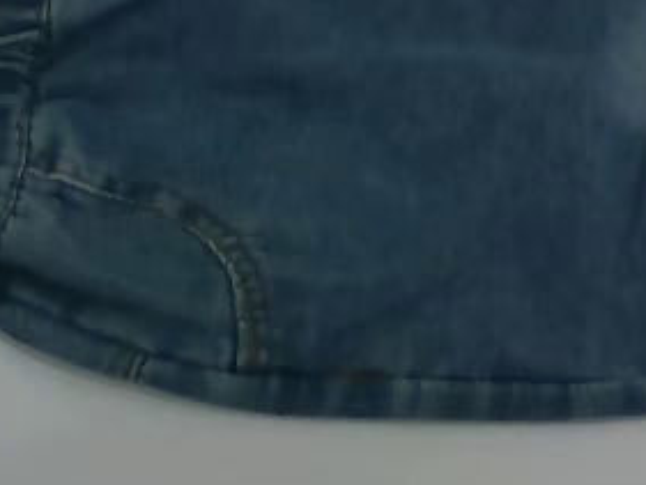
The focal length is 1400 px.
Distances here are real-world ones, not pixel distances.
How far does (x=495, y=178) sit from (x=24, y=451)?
180mm

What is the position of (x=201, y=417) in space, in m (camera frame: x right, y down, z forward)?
(-0.039, 0.056, 0.449)

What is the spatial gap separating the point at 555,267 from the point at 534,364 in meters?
0.033

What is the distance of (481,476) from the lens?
0.447 m

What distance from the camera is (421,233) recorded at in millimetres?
470

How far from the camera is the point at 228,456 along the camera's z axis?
443 mm

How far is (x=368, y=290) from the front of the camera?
462 mm

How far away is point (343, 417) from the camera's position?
45.0 centimetres

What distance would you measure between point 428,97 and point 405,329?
0.083m

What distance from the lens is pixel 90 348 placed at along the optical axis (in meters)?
0.451

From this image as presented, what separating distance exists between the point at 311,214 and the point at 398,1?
0.280 ft

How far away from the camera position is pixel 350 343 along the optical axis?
456 millimetres

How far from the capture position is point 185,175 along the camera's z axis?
0.471m

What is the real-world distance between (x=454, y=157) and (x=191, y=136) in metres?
0.088

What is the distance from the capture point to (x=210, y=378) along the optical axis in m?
0.450

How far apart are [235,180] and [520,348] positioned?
4.25 inches

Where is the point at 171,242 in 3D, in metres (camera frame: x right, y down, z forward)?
(-0.050, 0.000, 0.462)

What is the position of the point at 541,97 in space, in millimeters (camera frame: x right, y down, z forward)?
(73, -49, 493)
